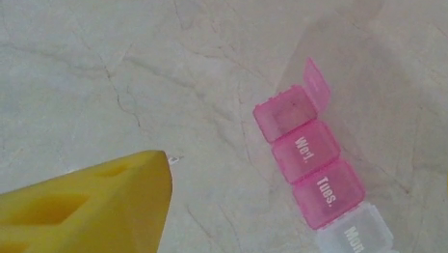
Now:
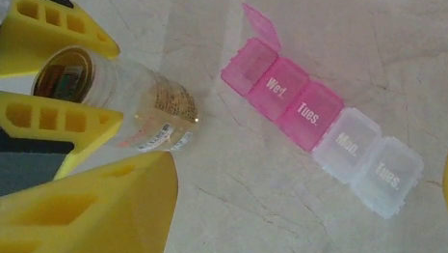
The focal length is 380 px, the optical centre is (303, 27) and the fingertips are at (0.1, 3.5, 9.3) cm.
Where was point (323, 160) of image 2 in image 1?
[324, 246]
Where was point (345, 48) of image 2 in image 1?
[382, 132]
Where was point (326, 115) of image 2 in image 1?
[343, 200]
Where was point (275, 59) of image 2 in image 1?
[312, 118]
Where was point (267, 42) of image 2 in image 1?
[311, 97]
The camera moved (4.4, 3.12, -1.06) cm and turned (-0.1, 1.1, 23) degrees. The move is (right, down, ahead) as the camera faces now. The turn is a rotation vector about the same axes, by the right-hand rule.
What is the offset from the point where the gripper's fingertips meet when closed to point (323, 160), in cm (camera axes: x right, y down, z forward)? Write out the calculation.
Same point in image 1: (324, 246)
Lens distortion: small
Without the rotation = (324, 246) rotated by (0.1, -1.1, -23) degrees = (400, 220)
Shift in x = 400 − 323 = 77 px
Pixels from centre = 400 − 303 = 97 px
Depth = (focal length × move right − pixels from centre × move ahead) / shift = (380 × 4.4 − 97 × (-1.06)) / 77 = (1672 − (-102.82)) / 77 = 1774.82 / 77 = 23.0 cm
Right of the camera = (x − centre x) × depth / focal length = (323 − 303) × 23.0 / 380 = 1.2 cm
Down from the camera = (y − centre y) × depth / focal length = (160 − 27) × 23.0 / 380 = 8.1 cm
Offset = (right, down, depth) − fingertips = (1.2, 8.1, 23.0) − (0.1, 3.5, 9.3) = (1.1, 4.6, 13.7) cm
If I closed now, would that point be between the fingertips? no
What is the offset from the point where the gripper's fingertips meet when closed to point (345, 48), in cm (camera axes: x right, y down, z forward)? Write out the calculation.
Same point in image 1: (382, 132)
Lens distortion: small
Without the rotation = (382, 132) rotated by (0.1, -1.1, -23) degrees = (409, 93)
Shift in x = 409 − 345 = 64 px
Pixels from centre = 409 − 303 = 106 px
Depth = (focal length × move right − pixels from centre × move ahead) / shift = (380 × 4.4 − 106 × (-1.06)) / 64 = (1672 − (-112.36)) / 64 = 1784.36 / 64 = 27.9 cm
Right of the camera = (x − centre x) × depth / focal length = (345 − 303) × 27.9 / 380 = 3.1 cm
Down from the camera = (y − centre y) × depth / focal length = (48 − 27) × 27.9 / 380 = 1.5 cm
Offset = (right, down, depth) − fingertips = (3.1, 1.5, 27.9) − (0.1, 3.5, 9.3) = (3.0, -2.0, 18.6) cm
If I closed now, would that point be between the fingertips? no
